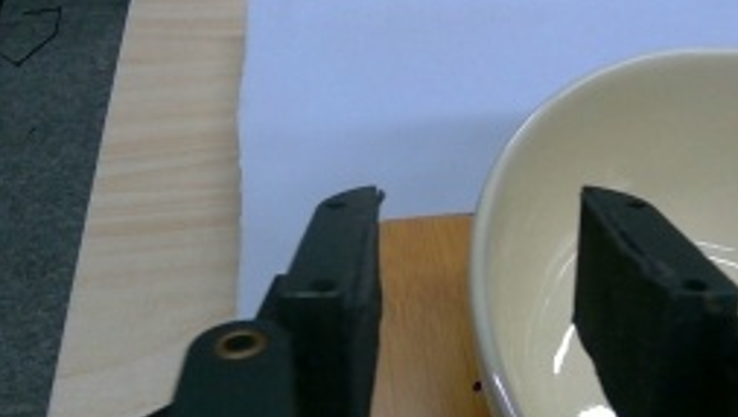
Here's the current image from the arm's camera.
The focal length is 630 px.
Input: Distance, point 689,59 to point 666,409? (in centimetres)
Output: 9.1
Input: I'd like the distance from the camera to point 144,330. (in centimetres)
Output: 19.6
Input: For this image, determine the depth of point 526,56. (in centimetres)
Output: 23.2
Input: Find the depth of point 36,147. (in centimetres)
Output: 106.9
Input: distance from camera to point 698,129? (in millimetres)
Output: 142
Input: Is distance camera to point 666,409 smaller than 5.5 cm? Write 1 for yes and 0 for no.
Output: 0
